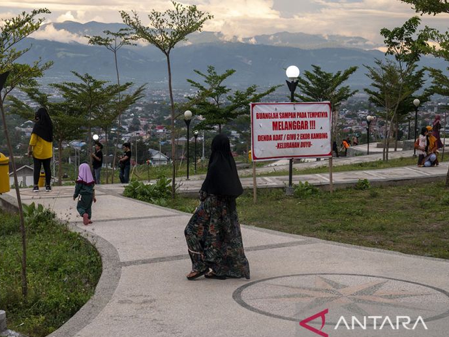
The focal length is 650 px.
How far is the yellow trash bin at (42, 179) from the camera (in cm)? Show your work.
Edge pixels: (42, 171), (41, 187)
Real size ≈ 38.9 cm
Size in pixels = √((42 − 41)² + (187 − 171)²) = 16 px
Distance from the camera = focal length × real size ÷ size in pixels = 650 × 38.9 ÷ 16 = 1580.3 cm
